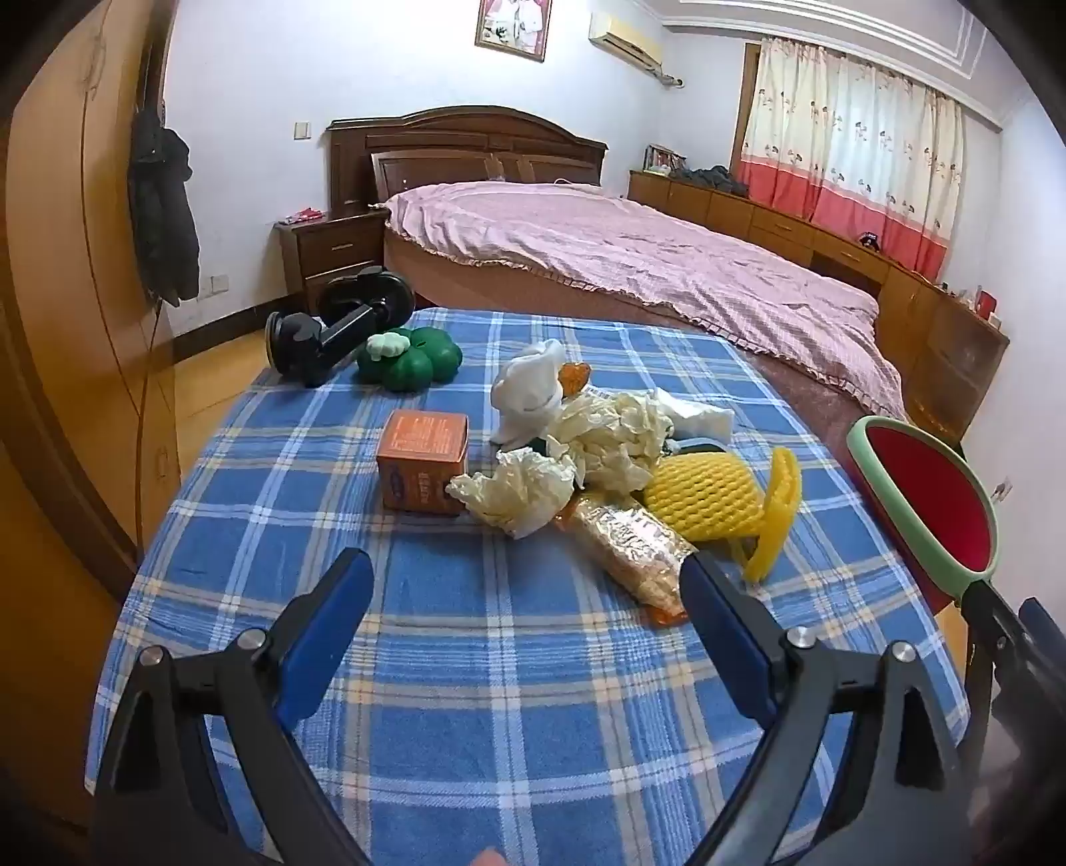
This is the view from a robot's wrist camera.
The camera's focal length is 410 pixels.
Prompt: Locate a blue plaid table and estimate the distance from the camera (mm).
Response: (467, 667), 169 millimetres

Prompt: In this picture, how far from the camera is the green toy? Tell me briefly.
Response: Roughly 331 millimetres.

